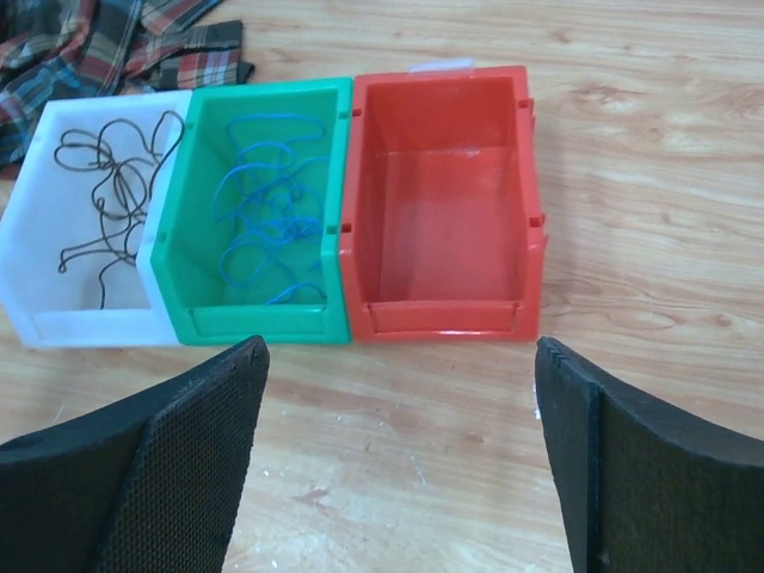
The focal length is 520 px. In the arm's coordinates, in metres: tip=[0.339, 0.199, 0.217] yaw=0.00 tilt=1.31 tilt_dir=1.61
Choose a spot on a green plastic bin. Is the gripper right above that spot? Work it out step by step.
Green plastic bin: pixel (221, 310)
Spot straight below the gripper: (452, 446)
Offset right in the picture ≈ -0.149 m
Offset up in the picture ≈ 0.081 m
Picture right, in the arm's axes = (cos(yaw), sin(yaw)) = (cos(0.00), sin(0.00)) = (1.000, 0.000)
Picture up, in the arm's axes = (-sin(yaw), cos(yaw)) = (0.000, 1.000)
Move = offset right × picture right + offset up × picture up = -0.149 × (1.000, 0.000) + 0.081 × (0.000, 1.000) = (-0.149, 0.081) m
New position = tip + move = (0.339, 0.199) + (-0.149, 0.081) = (0.190, 0.280) m
Length of the move = √((-0.149)² + 0.081²) = 0.170 m
Lined up (within 0.02 m)? 0.170 ≥ 0.02, so no
